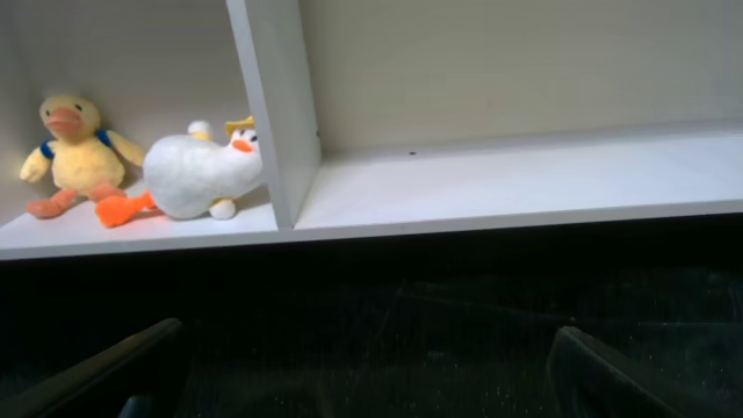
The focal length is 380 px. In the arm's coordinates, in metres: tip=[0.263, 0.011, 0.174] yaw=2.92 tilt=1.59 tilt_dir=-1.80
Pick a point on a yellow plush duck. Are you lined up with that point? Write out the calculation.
Yellow plush duck: pixel (78, 155)
Spot straight below the gripper: below the image
Error right in the image ≈ -0.320 m
Error up in the image ≈ 0.304 m
Image right, in the arm's axes = (cos(yaw), sin(yaw)) = (cos(2.92), sin(2.92)) = (-0.976, 0.220)
Image up, in the arm's axes = (-sin(yaw), cos(yaw)) = (-0.220, -0.976)
Move = error right * image right + error up * image up = -0.320 * (-0.976, 0.220) + 0.304 * (-0.220, -0.976) = (0.245, -0.367) m
Target = tip + move = (0.263, 0.011) + (0.245, -0.367) = (0.508, -0.356) m
Length of the move = sqrt(0.245^2 + (-0.367)^2) = 0.441 m
Lined up (within 0.02 m)? 0.441 >= 0.02, so no
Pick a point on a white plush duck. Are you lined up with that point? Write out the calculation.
White plush duck: pixel (202, 173)
Spot straight below the gripper: below the image
Error right in the image ≈ -0.154 m
Error up in the image ≈ 0.231 m
Image right, in the arm's axes = (cos(yaw), sin(yaw)) = (cos(2.92), sin(2.92)) = (-0.976, 0.220)
Image up, in the arm's axes = (-sin(yaw), cos(yaw)) = (-0.220, -0.976)
Move = error right * image right + error up * image up = -0.154 * (-0.976, 0.220) + 0.231 * (-0.220, -0.976) = (0.099, -0.259) m
Target = tip + move = (0.263, 0.011) + (0.099, -0.259) = (0.362, -0.248) m
Length of the move = sqrt(0.099^2 + (-0.259)^2) = 0.277 m
Lined up (within 0.02 m)? 0.277 >= 0.02, so no
